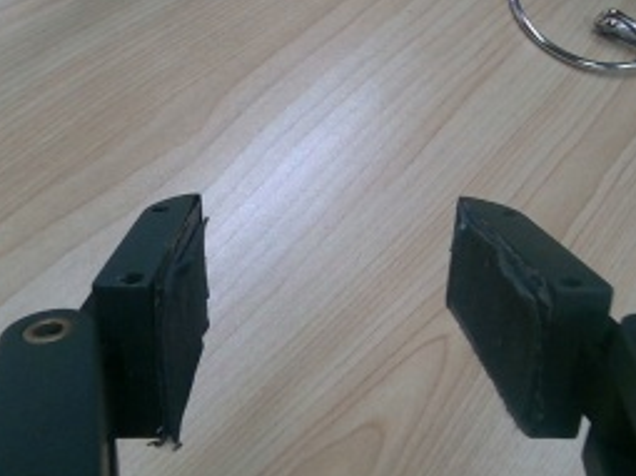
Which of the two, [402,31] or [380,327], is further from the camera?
[402,31]

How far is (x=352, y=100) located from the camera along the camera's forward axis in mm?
230

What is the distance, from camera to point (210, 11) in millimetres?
238

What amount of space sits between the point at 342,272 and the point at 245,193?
0.047 m

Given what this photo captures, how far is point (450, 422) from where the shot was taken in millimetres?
179

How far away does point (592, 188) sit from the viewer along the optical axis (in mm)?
231

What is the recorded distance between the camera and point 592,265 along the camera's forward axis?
0.704 ft

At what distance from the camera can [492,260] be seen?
9.6 cm

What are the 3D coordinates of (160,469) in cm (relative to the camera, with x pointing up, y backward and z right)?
(-7.0, -15.9, -4.7)

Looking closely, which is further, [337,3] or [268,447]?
[337,3]

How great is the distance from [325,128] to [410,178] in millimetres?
40

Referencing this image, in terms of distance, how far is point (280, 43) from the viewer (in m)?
0.236

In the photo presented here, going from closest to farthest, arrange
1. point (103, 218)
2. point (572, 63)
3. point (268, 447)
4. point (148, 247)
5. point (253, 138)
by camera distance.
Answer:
point (148, 247), point (268, 447), point (103, 218), point (253, 138), point (572, 63)

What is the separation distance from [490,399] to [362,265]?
6.3 cm

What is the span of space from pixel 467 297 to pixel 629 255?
146 mm

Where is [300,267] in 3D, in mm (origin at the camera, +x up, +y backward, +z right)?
(-11, -194, -7)

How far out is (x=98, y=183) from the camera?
194 millimetres

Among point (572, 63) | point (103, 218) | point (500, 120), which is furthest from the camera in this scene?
point (572, 63)

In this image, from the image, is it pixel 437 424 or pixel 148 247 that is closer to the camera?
pixel 148 247

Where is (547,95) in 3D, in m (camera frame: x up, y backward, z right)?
(0.064, -0.250, 0.103)

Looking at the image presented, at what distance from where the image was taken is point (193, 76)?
221 mm

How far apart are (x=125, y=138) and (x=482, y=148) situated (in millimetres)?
145
